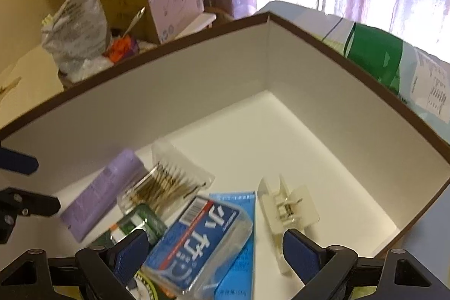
<question>Looking at the blue-label pack, how wide is it? (in inches)</question>
<answer>2.4in</answer>
<question>Report the point-to-point distance between the blue-label pack near (201, 252) and the purple tube near (100, 195). (in inches)</question>
<answer>5.4in</answer>
<question>Now determine: the purple tube or the blue-label pack, which is farther from the camera?</question>
<answer>the purple tube</answer>
